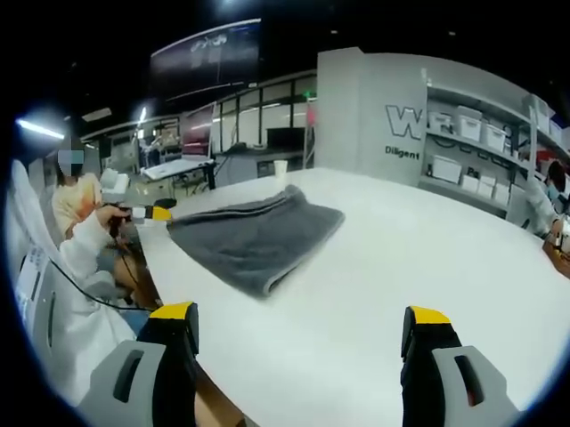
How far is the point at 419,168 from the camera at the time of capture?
7.099 feet

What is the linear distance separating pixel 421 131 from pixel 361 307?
273.7cm

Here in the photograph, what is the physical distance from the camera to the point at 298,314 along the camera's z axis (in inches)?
8.93

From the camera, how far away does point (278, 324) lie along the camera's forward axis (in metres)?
0.211

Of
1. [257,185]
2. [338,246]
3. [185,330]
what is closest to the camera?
[185,330]

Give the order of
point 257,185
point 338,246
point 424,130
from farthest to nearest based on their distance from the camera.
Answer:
1. point 424,130
2. point 257,185
3. point 338,246

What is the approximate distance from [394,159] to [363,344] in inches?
108.93

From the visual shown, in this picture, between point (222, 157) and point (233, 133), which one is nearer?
point (222, 157)

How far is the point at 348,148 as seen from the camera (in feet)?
8.695

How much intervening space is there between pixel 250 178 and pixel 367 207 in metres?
2.057

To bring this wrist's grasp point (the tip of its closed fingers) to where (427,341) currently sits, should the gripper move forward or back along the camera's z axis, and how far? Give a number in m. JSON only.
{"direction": "back", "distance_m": 0.067}

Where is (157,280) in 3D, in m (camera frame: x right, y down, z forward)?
(-0.242, 0.104, 0.252)

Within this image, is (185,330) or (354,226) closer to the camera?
(185,330)

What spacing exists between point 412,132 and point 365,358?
2.809 meters

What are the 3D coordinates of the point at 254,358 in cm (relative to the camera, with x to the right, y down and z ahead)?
(-4.5, 15.1, 16.4)

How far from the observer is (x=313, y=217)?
47.2 cm

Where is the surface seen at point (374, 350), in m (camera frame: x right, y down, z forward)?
(0.093, 0.153, 0.169)

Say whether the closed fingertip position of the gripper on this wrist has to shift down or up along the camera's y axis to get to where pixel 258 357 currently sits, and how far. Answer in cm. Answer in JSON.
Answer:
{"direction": "down", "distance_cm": 9.5}

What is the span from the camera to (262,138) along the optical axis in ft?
13.920

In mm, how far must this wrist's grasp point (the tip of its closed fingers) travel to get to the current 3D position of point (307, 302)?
134

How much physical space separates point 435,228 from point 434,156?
191.6 cm

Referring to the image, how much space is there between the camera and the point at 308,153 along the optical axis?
286.5 centimetres

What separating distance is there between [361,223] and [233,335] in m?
0.410

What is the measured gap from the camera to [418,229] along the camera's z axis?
462mm

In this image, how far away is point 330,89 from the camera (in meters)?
2.388

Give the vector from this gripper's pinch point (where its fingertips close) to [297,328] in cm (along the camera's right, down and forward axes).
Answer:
(-0.8, 7.8, 7.8)

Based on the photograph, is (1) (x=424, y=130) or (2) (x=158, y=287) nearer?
(2) (x=158, y=287)
